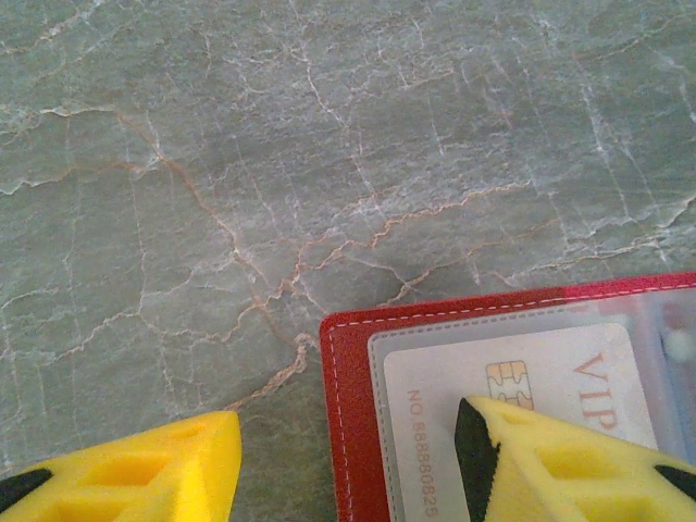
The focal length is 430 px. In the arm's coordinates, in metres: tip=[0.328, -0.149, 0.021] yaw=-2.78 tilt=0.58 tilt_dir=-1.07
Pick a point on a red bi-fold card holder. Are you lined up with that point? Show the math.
Red bi-fold card holder: at (348, 371)
Going straight down, the gripper lands at: (351, 411)
Offset right in the image ≈ -0.001 m
Offset up in the image ≈ 0.009 m
Image right, in the arm's axes = (cos(yaw), sin(yaw)) = (cos(-2.78), sin(-2.78)) = (-0.935, -0.354)
Image up, in the arm's axes = (-sin(yaw), cos(yaw)) = (0.354, -0.935)
Move = offset right * image right + offset up * image up = -0.001 * (-0.935, -0.354) + 0.009 * (0.354, -0.935) = (0.004, -0.008) m
Goal = tip + move = (0.328, -0.149) + (0.004, -0.008) = (0.332, -0.157) m
Length of the move = sqrt(0.004^2 + (-0.008)^2) = 0.009 m
Lined up (within 0.02 m)? 0.009 < 0.02, so yes
